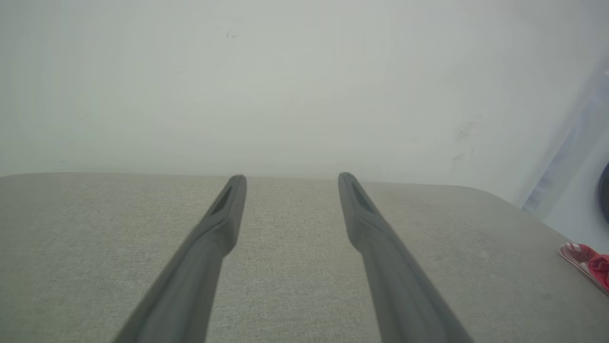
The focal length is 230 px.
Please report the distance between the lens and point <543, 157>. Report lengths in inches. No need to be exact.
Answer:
Around 35 inches.
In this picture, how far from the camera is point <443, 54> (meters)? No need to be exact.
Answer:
Around 0.62 meters.
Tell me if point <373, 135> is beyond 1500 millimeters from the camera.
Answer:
No.
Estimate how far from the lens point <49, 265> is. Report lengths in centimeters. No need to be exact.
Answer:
Around 22 centimeters.
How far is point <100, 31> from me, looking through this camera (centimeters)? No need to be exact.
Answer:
Around 44 centimeters.
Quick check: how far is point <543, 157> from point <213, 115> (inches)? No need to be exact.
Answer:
Around 48 inches.
